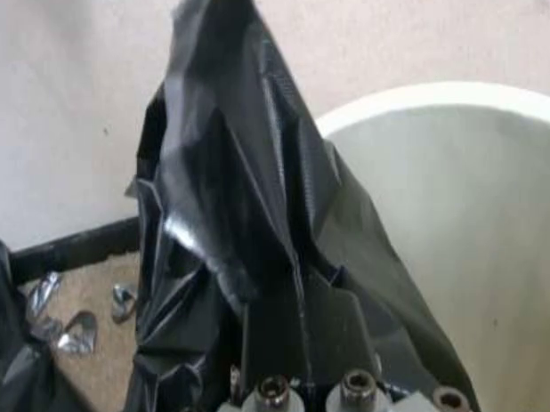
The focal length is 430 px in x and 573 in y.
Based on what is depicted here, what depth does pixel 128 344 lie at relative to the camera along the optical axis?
56.3cm

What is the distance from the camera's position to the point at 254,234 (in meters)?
0.14

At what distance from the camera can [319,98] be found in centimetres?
48.0

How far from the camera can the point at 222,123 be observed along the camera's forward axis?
0.14 meters

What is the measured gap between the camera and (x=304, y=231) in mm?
141

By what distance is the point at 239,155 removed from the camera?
137mm

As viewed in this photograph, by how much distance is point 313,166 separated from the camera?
0.486 feet
